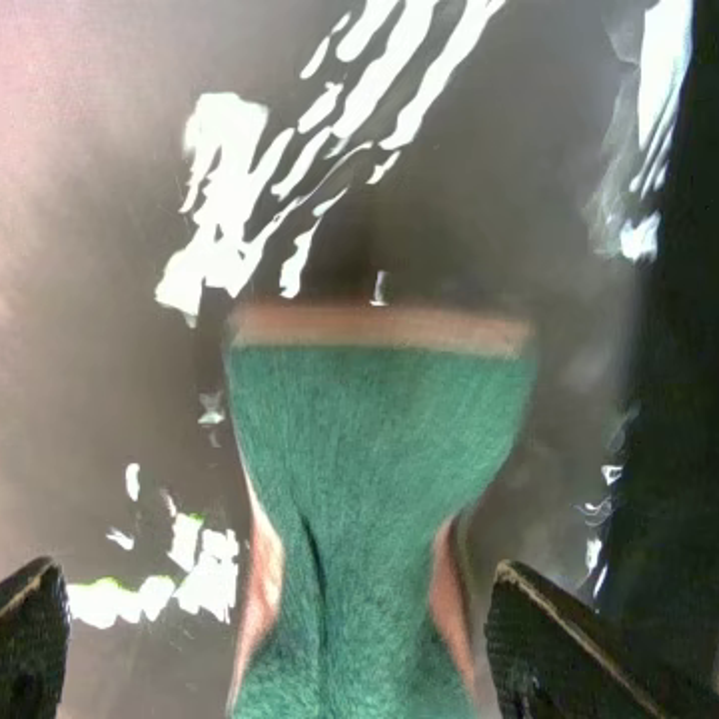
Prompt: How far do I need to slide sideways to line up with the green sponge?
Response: right by 0.7in

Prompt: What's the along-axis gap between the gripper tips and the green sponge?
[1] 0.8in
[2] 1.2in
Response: [2]

